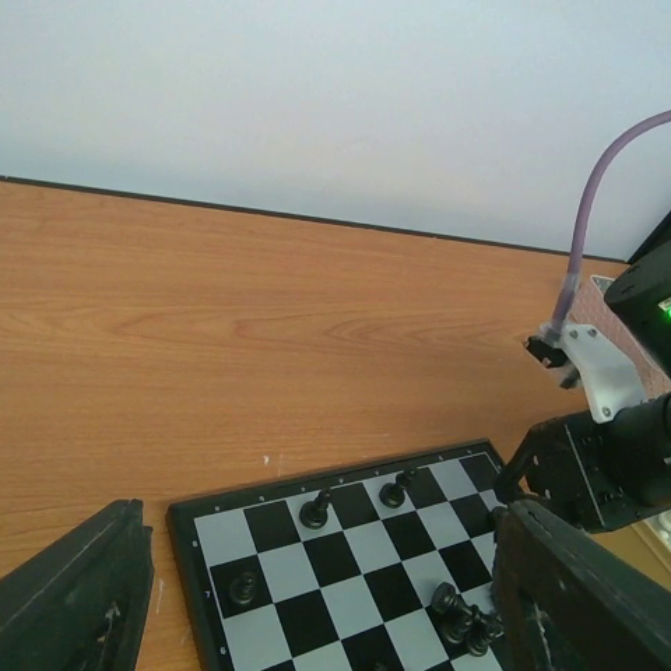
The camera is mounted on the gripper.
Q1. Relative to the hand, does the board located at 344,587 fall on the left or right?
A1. Confirmed: right.

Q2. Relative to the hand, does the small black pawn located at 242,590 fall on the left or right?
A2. Confirmed: left.

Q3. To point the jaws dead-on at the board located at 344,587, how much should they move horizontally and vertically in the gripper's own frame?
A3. The gripper should go 1.4cm right and 21.8cm down.

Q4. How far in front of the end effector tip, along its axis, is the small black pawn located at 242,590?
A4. 15.8cm along the approach axis.

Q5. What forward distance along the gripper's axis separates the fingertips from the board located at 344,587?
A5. Something like 17.6cm.

